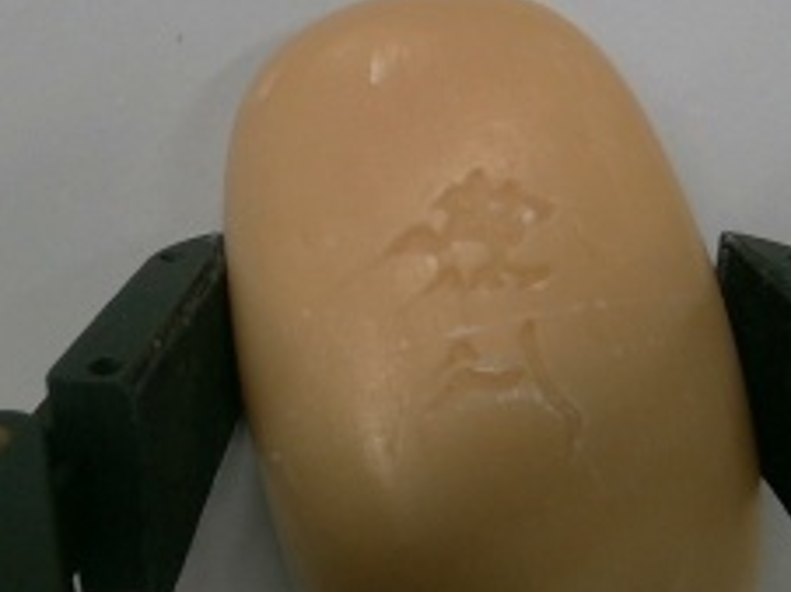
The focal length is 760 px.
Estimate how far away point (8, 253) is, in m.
0.109
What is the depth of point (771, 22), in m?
0.120
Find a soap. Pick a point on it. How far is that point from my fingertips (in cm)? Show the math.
Where the fingertips would meet: at (460, 292), depth ≈ 11.4 cm
Soap: at (484, 355), depth ≈ 7.7 cm
Ahead = object depth − fingertip depth = 7.7 − 11.4 = -3.7 cm
Right of the fingertips ≈ -0.1 cm
Down from the fingertips ≈ 0.4 cm
Total distance = √(ahead² + right² + down²) = √((-3.7)² + (-0.1)² + 0.4²) = 3.7 cm
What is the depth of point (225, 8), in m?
0.120
